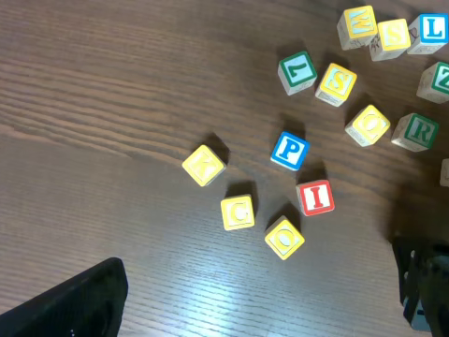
the yellow block at pixel [236, 206] camera distance:
11.7 inches
the blue letter at pixel [292, 146] left-right relation to gripper:
Right
the yellow block at pixel [236, 206] horizontal side vs hand:
Left
